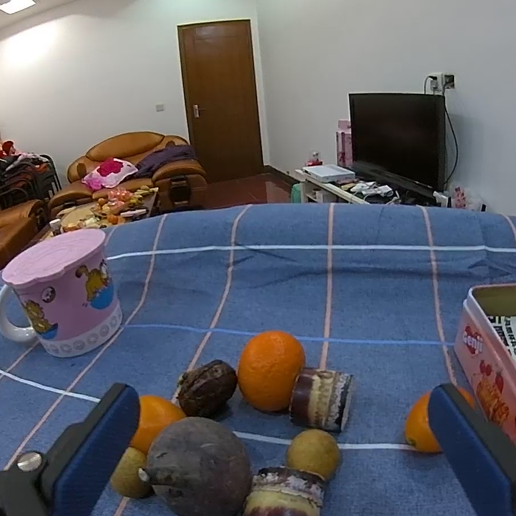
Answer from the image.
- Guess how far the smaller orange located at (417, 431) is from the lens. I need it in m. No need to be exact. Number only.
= 0.16
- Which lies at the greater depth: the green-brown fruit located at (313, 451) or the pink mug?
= pink mug
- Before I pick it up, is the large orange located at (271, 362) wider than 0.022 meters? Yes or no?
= Yes.
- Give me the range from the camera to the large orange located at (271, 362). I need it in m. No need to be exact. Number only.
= 0.19
